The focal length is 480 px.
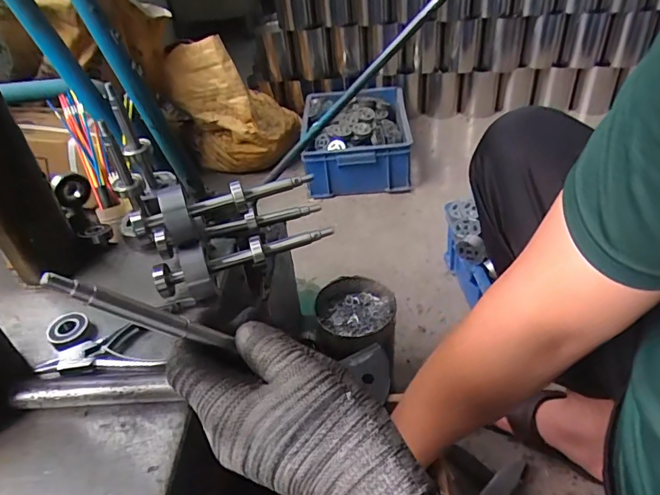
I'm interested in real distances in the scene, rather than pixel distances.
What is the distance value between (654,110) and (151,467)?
15.04 inches

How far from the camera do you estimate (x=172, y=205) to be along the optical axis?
0.403 m

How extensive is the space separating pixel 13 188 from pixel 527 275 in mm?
440

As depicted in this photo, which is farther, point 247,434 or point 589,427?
point 589,427

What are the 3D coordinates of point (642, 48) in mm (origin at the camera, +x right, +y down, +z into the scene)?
(975, -620, 1505)

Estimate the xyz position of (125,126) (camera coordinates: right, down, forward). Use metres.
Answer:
(-0.200, -0.119, 0.469)

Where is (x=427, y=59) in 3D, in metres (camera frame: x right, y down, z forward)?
(0.329, -0.633, 1.619)

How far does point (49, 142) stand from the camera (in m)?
0.927

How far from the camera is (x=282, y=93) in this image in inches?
70.13

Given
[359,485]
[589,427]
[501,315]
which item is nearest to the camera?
[359,485]

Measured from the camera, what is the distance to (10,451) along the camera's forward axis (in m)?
0.349

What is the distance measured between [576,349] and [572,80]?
1521 mm

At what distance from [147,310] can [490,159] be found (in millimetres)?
425

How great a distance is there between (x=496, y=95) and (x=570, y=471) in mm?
1279

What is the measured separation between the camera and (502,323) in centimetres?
38.7

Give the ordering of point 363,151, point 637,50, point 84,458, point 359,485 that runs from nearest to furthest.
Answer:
1. point 359,485
2. point 84,458
3. point 363,151
4. point 637,50

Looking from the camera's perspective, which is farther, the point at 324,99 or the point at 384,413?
the point at 324,99

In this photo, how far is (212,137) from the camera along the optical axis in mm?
1414

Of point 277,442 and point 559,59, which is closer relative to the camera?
point 277,442

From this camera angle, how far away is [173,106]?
1.438 m

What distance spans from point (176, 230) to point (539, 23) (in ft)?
5.007

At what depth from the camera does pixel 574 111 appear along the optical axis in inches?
65.78

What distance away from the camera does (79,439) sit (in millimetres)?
355
